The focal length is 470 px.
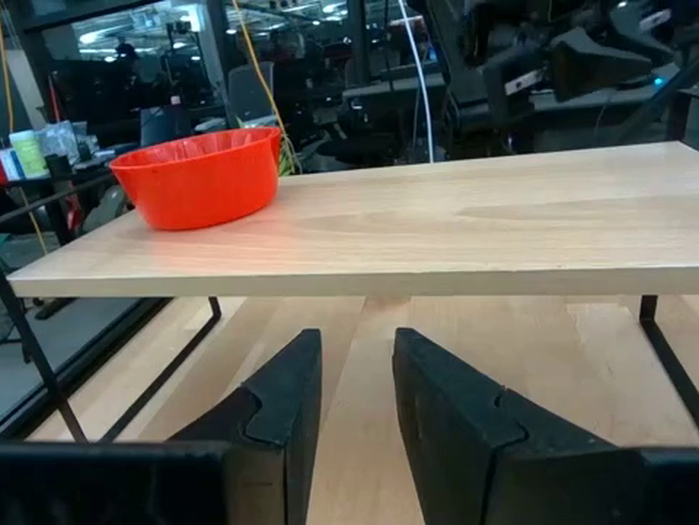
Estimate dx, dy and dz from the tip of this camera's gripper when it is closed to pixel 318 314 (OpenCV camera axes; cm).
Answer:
(-3.5, 3.3, 37.1)

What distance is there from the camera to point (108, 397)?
395 mm

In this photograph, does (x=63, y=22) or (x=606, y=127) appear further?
(x=63, y=22)

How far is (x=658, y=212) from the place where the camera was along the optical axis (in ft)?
0.747

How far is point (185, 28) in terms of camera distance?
10.848 feet

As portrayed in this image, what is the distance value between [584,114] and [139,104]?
3361 millimetres

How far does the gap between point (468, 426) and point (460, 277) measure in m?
0.136

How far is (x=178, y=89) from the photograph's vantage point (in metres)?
3.445

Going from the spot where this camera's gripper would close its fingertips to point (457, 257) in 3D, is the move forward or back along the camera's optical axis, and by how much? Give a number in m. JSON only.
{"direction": "forward", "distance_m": 0.101}

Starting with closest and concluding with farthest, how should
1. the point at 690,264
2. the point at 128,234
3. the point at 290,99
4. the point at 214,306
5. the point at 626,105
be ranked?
1. the point at 690,264
2. the point at 128,234
3. the point at 214,306
4. the point at 626,105
5. the point at 290,99

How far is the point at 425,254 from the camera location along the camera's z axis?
0.217 meters

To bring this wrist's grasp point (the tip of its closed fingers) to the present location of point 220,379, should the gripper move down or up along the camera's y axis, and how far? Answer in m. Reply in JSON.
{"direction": "down", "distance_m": 0.081}

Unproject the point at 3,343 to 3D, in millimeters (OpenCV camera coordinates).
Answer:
(-1976, 462, 2536)

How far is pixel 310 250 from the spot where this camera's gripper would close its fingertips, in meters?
0.137

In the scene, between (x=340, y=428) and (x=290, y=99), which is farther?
(x=290, y=99)

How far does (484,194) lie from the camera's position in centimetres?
28.9

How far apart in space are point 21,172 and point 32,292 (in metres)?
2.875

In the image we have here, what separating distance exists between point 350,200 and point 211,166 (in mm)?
93

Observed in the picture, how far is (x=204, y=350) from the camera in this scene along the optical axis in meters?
0.447

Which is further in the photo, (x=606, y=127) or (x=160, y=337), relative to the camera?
(x=606, y=127)

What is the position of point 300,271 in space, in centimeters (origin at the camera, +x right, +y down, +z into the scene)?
(-2.3, 0.4, 21.8)

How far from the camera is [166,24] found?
3321 mm

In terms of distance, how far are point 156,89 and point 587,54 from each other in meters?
3.654

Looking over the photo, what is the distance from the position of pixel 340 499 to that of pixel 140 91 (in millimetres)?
3874

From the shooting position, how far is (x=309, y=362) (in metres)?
0.084

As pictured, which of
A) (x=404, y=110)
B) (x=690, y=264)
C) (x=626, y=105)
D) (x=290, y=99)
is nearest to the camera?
(x=690, y=264)

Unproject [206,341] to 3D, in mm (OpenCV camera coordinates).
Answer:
(-144, 79, 462)
